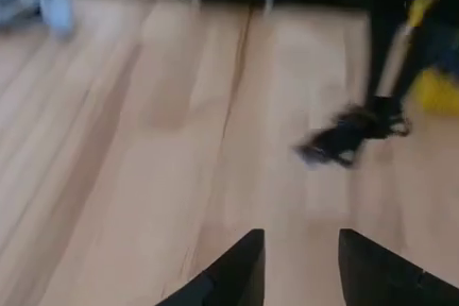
Seen from the wrist camera, the basket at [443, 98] is offset from the fingertips by 0.18 meters to the right.
The basket lies ahead of the gripper tips, along the gripper axis, by 0.31 meters.
Pointing the TCP at the basket means moving it in the image up.
